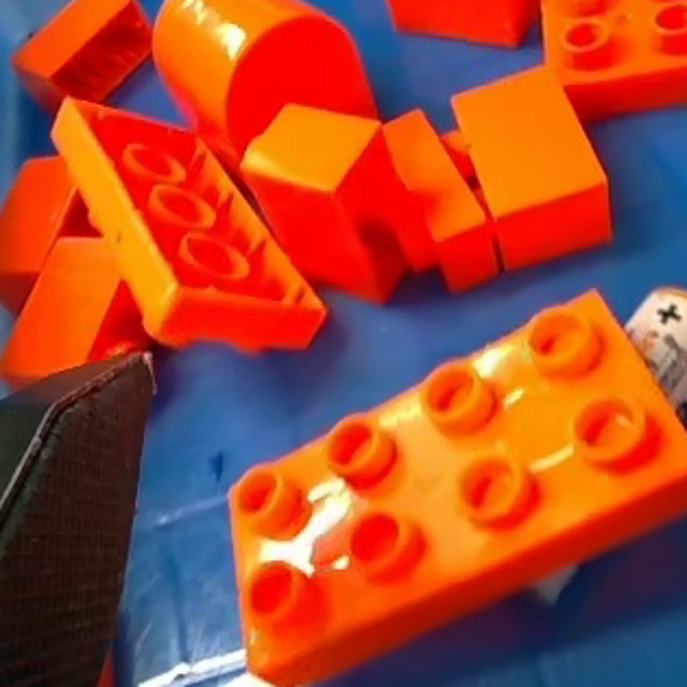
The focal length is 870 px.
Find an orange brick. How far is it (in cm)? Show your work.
Location: (472, 485)
Opposite edges: (241, 598), (659, 390)
Apparent span = √((659 - 241)² + (598 - 390)²) = 467 px
Real span ≈ 6.0 cm
Distance from the camera = focal length · real span / apparent span = 870 · 6.0 / 467 = 11.2 cm
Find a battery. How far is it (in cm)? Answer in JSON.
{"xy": [681, 341], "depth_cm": 11.9}
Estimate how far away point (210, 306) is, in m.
0.14
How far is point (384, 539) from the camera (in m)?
0.12
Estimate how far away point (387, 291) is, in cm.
15.3
